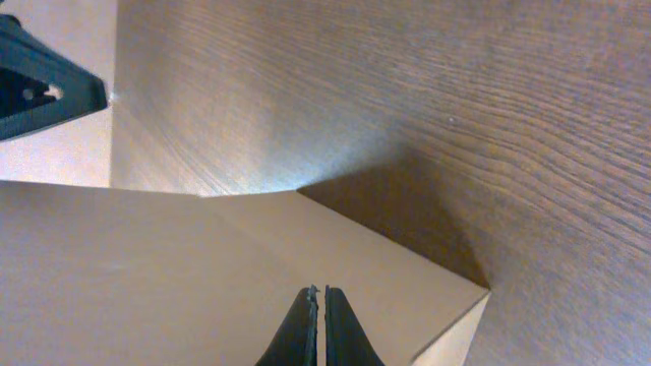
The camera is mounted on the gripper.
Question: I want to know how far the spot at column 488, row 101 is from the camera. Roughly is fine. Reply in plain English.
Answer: The distance from the camera to the spot at column 488, row 101 is 0.20 m.

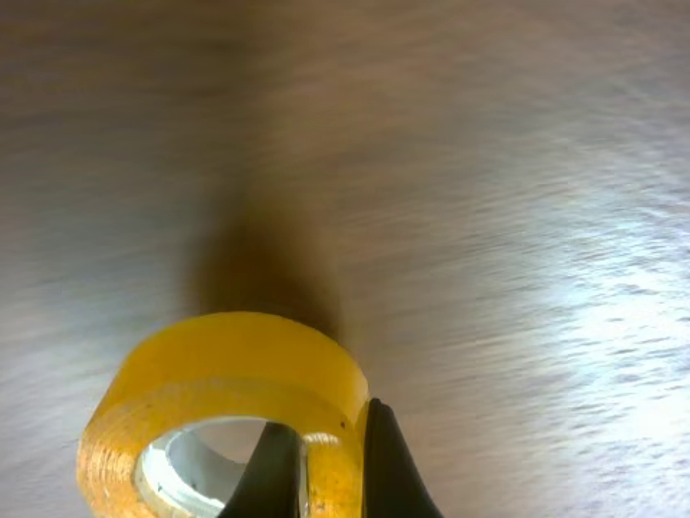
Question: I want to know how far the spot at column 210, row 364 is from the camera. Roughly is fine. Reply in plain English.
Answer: The distance from the camera to the spot at column 210, row 364 is 0.08 m.

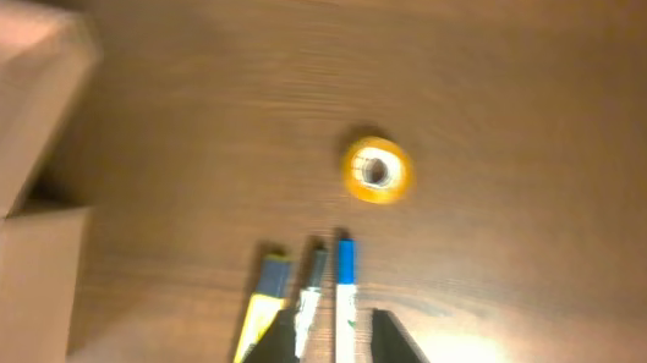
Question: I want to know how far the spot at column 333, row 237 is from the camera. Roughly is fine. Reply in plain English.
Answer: The distance from the camera to the spot at column 333, row 237 is 0.36 m.

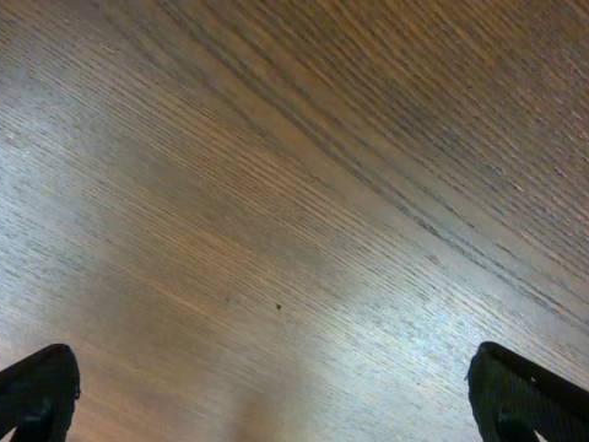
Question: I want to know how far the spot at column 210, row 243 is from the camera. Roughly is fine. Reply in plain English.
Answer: The distance from the camera to the spot at column 210, row 243 is 0.18 m.

